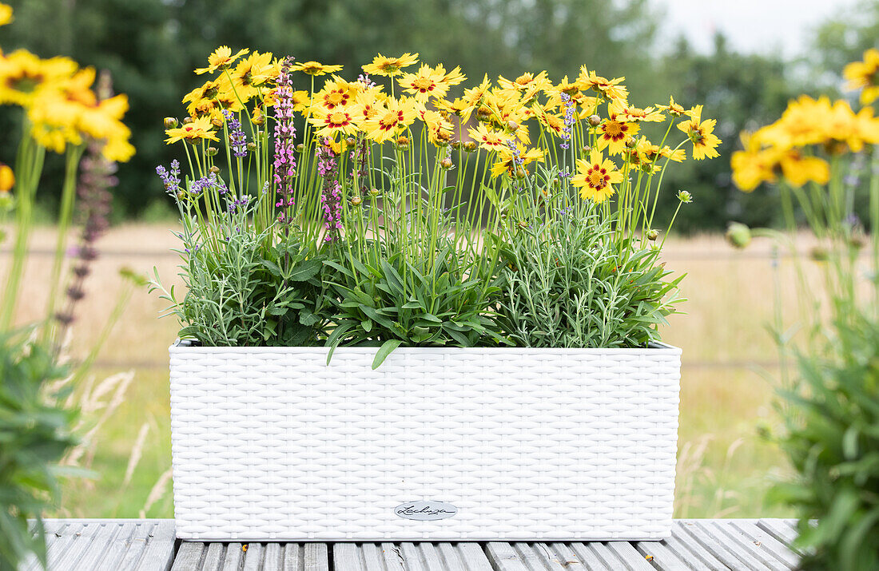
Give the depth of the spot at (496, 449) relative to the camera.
About 110.7 cm.
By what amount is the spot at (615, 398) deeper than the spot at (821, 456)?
About 31.4 cm.
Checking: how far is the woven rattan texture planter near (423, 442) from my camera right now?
About 110.2 cm.
